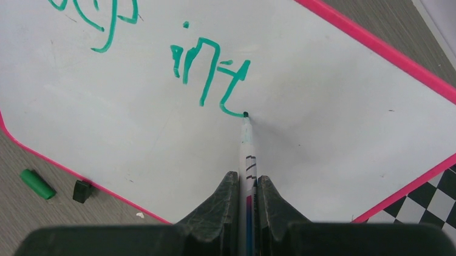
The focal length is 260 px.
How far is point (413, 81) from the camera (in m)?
0.15
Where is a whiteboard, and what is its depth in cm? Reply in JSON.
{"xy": [364, 127], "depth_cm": 17.2}
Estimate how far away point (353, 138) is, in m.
0.18
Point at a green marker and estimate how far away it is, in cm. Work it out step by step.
Location: (31, 178)
Edge pixels: (23, 170), (51, 197)
Span in pixels = √((51 - 23)² + (197 - 170)²) = 39 px
True span ≈ 4.4 cm
Depth = focal length · true span / span in pixels = 260 · 4.4 / 39 = 29.3 cm
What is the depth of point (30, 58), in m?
0.21
